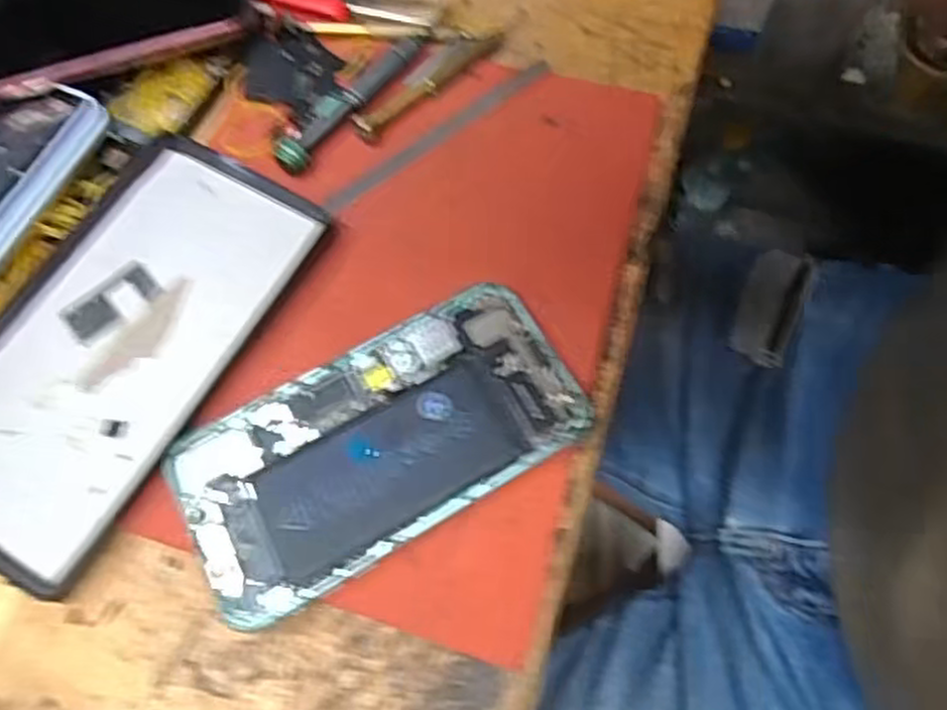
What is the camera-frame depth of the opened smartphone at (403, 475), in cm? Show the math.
Edge pixels: (197, 550), (556, 352)
Real size across the line of sight ≈ 15.6 cm
Apparent size = √((556 - 197)² + (550 - 352)²) = 410 px
Focal length ≈ 760 px
Distance from the camera = focal length · real size / apparent size = 760 · 15.6 / 410 = 28.9 cm
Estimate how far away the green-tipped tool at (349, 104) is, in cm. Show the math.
Edge pixels: (281, 168), (419, 35)
Real size across the line of sight ≈ 9.1 cm
Apparent size = √((419 - 281)² + (168 - 35)²) = 192 px
Distance from the camera = focal length · real size / apparent size = 760 · 9.1 / 192 = 36.0 cm
